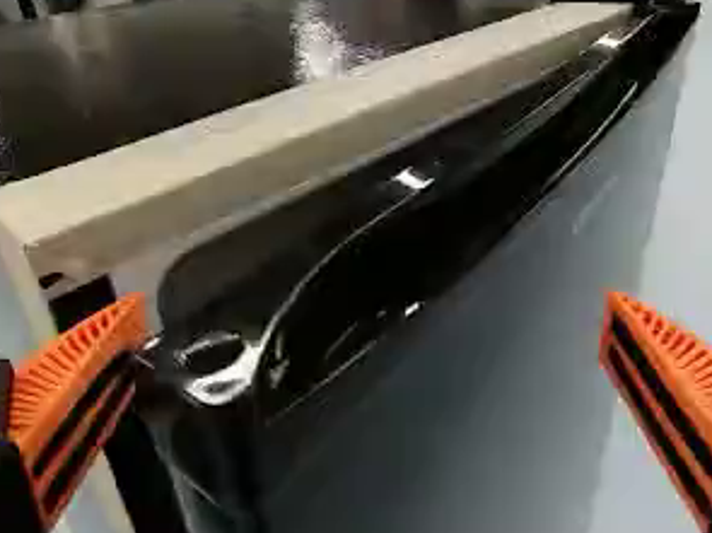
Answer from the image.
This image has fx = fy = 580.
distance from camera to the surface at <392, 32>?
It's about 13.8 in away.
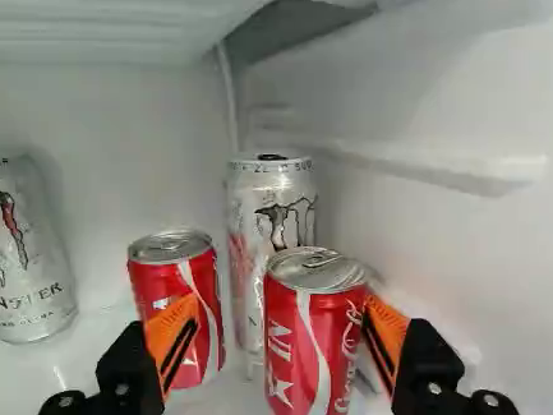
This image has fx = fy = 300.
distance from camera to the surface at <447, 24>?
It's about 5.3 in away.
